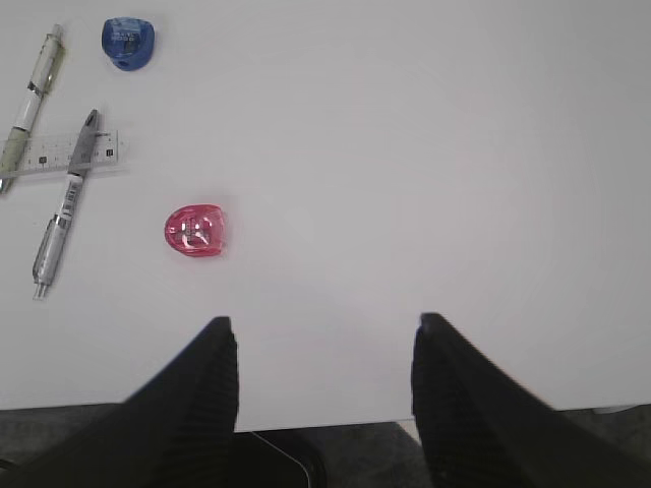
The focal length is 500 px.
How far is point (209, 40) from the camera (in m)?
0.414
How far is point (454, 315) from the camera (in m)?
0.361
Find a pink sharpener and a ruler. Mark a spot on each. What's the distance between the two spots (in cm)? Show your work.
Pink sharpener: at (193, 232), depth: about 36.0 cm
Ruler: at (46, 153), depth: about 38.1 cm
Gap across the image: about 13.1 cm
Depth gap = 38.1 - 36.0 = 2.1 cm
Distance = sqrt(gap across the image^2 + depth gap^2) = sqrt(13.1^2 + 2.1^2) = 13.3 cm
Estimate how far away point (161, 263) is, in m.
0.372
